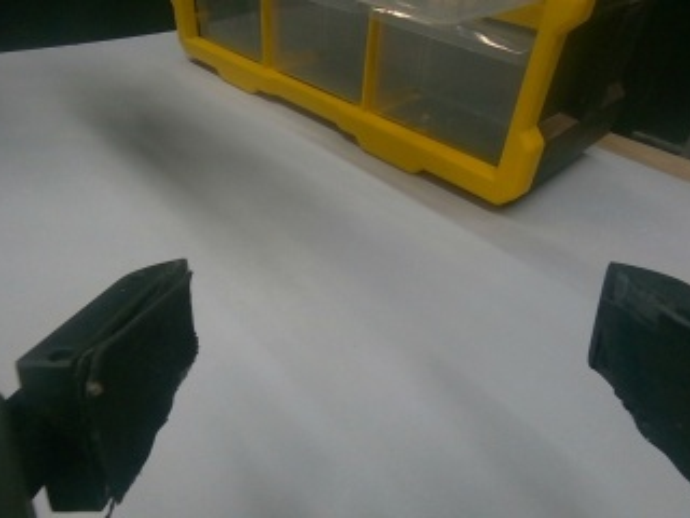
- For this photo, is the spot at (326, 378) or the spot at (412, 212) closer to the camera?
= spot at (326, 378)
- What's the z-distance of the spot at (589, 296) from the camera? I need it in m.
= 0.245
- how far away is the spot at (477, 44) from the spot at (113, 63)
I need it in m.
= 0.389
- depth from camera for the spot at (477, 44)
I need it in m.
= 0.260
- How much distance separates the camera from the spot at (473, 432)? I need it in m.
= 0.179
